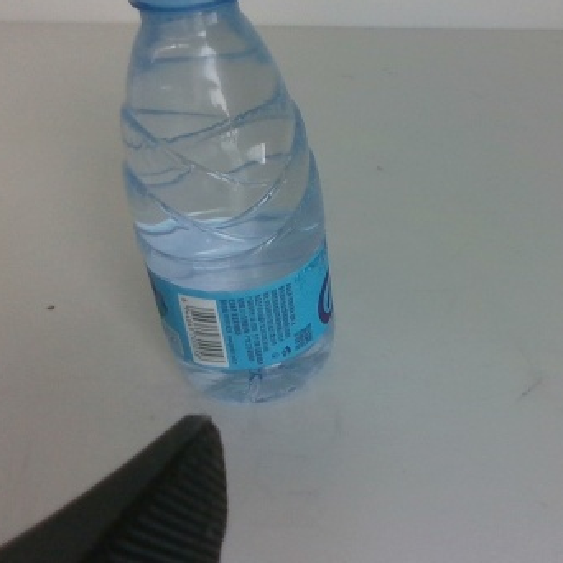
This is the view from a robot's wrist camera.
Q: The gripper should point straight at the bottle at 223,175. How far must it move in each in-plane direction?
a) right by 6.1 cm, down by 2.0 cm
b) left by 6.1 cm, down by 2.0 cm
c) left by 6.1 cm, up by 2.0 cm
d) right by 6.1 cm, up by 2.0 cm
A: c
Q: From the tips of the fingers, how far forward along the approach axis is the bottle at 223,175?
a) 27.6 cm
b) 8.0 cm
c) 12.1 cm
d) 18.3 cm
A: c
